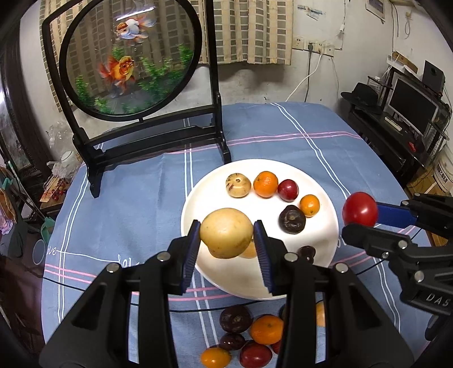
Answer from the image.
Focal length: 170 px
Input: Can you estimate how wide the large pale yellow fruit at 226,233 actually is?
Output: 3.3 centimeters
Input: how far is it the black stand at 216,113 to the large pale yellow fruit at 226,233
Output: 31.3 centimeters
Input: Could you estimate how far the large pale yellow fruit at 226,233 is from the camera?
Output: 10.4 centimeters
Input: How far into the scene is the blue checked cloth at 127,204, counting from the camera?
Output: 31.6 centimeters
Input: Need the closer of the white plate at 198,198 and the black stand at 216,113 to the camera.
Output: the white plate
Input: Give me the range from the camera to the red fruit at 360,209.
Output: 9.3 centimeters
